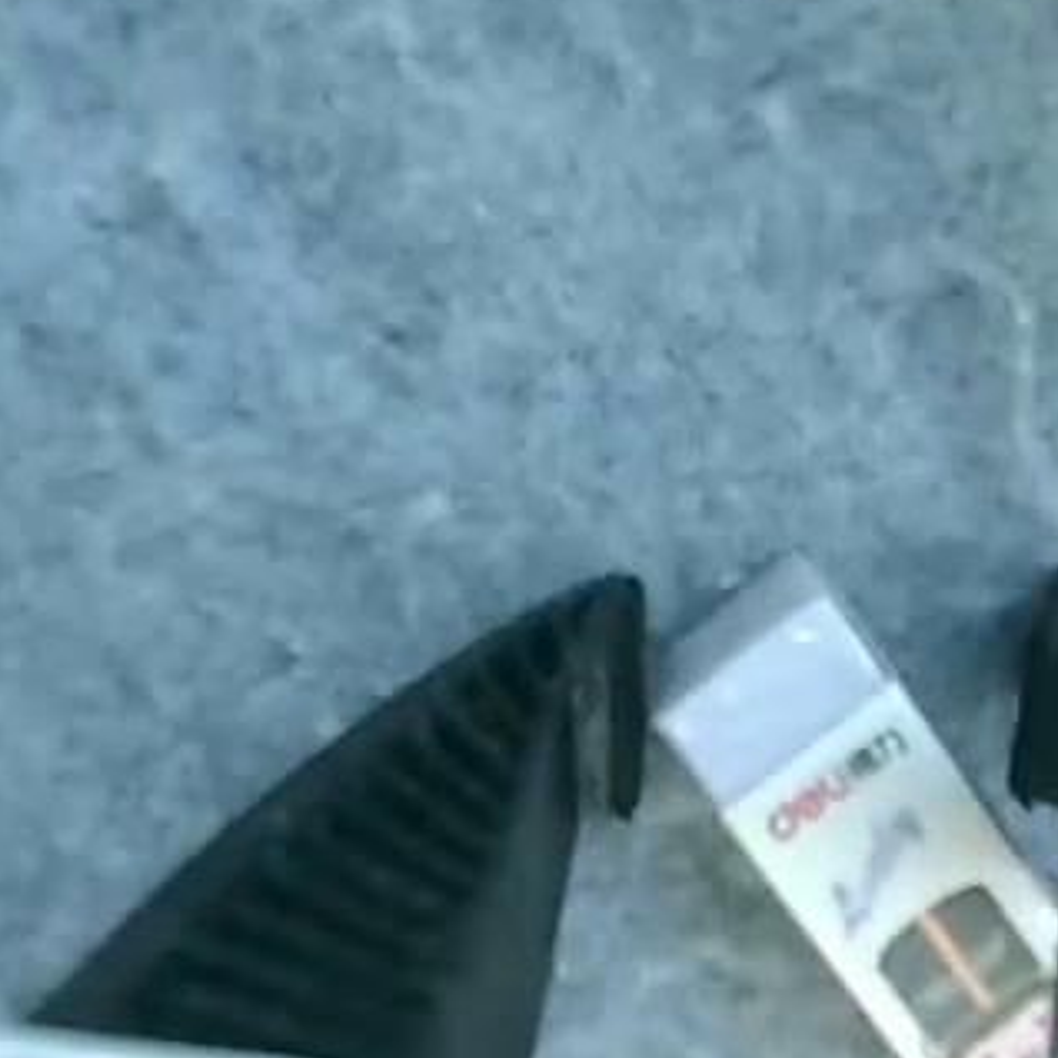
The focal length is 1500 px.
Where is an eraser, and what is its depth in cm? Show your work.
Location: (863, 856)
Edges: (795, 924), (974, 792)
Apparent size = sqrt((974 - 795)^2 + (924 - 792)^2) = 222 px
Real size ≈ 1.6 cm
Distance = focal length * real size / apparent size = 1500 * 1.6 / 222 = 10.8 cm
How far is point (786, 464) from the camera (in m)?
0.120
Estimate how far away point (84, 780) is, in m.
0.115
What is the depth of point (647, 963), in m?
0.121
